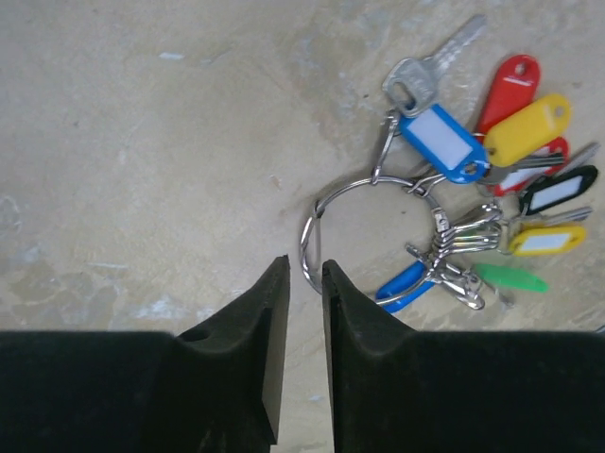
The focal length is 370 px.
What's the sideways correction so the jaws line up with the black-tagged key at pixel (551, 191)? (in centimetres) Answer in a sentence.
Laterally, the black-tagged key at pixel (551, 191) lies away from the gripper tips by 13.6 centimetres right.

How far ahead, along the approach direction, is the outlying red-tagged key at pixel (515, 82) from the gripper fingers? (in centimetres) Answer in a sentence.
To be level with the outlying red-tagged key at pixel (515, 82), the gripper must still advance 8.5 centimetres.

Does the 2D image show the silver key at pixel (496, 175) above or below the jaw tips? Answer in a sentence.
The silver key at pixel (496, 175) appears above the jaw tips in the 2D image.

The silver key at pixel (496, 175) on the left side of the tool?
no

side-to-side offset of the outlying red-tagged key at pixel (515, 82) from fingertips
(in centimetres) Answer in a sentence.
Seen from the wrist camera, the outlying red-tagged key at pixel (515, 82) is offset from the fingertips by 10.1 centimetres right.

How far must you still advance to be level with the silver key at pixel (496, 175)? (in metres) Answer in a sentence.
The silver key at pixel (496, 175) lies ahead of the gripper tips, along the gripper axis, by 0.064 metres.

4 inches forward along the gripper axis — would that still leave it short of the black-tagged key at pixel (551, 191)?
no

